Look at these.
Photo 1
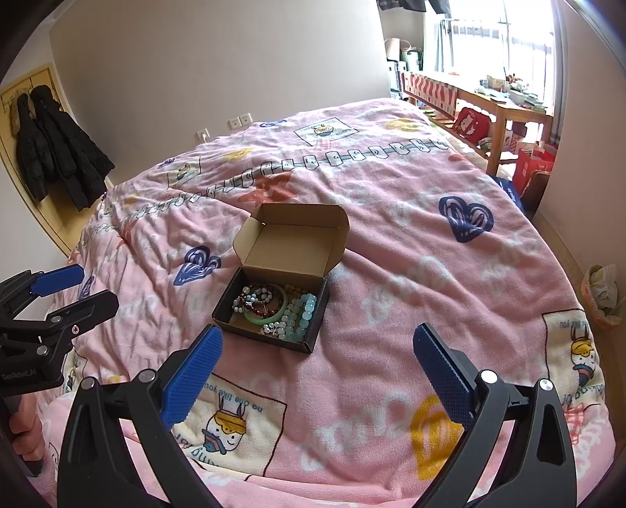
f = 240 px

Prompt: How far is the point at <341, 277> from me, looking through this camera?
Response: 372 mm

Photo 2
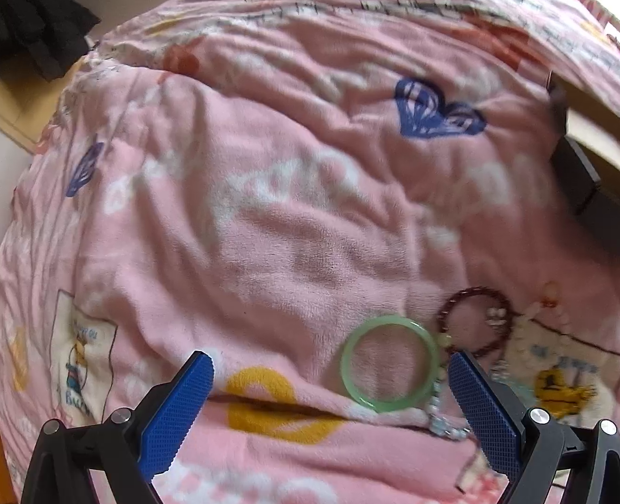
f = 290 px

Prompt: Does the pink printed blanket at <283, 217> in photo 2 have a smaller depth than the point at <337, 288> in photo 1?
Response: yes

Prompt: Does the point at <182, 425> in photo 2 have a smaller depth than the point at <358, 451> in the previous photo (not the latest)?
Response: yes

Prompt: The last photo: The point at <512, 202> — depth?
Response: 176 mm

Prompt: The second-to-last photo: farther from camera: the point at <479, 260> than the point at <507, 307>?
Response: yes

